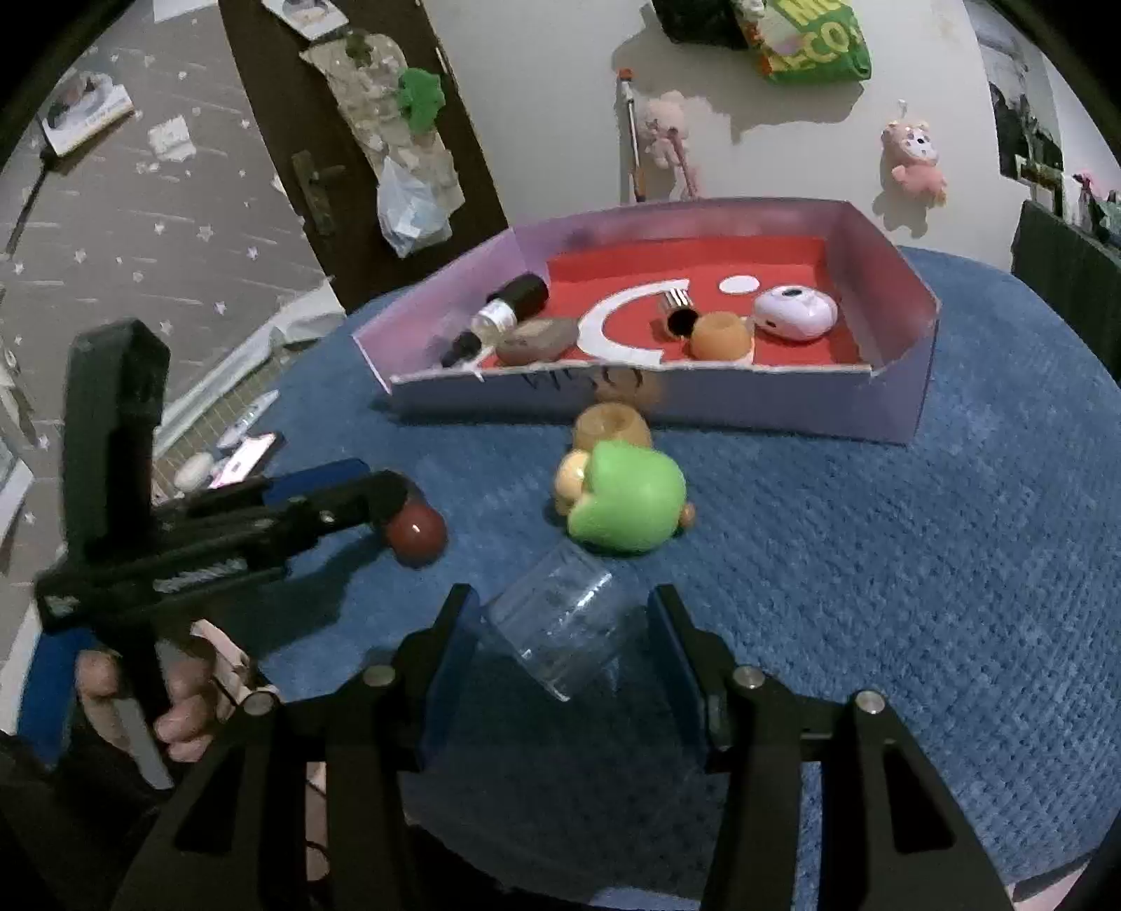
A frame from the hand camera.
0.7 inches of clearance, enough for the green toy @ column 621, row 495?
no

Which is further off, the green toy @ column 621, row 495 or the white compact @ column 788, row 311?
the white compact

